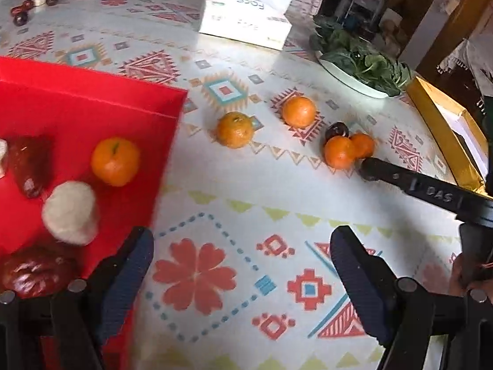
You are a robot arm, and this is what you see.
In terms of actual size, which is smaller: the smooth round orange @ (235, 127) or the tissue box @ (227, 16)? smooth round orange
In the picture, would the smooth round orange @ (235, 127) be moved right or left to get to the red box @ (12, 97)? left
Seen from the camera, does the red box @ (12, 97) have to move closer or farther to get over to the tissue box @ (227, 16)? farther
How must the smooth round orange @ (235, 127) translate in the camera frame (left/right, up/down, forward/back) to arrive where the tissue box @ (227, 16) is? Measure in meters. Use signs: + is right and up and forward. (-0.016, 0.181, 0.133)
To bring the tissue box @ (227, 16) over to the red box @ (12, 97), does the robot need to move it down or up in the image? down
